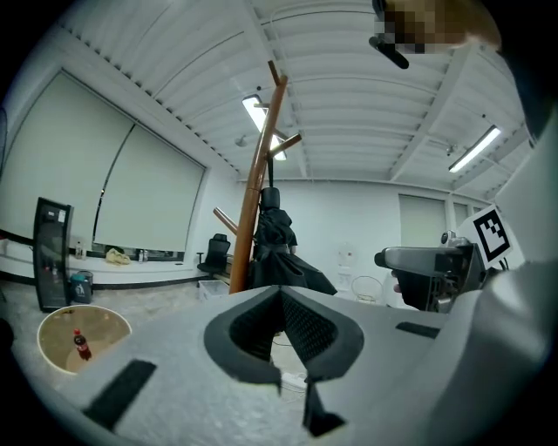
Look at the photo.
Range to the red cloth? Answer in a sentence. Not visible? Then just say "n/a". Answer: n/a
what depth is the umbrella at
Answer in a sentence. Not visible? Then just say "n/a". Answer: The depth is 0.22 m.
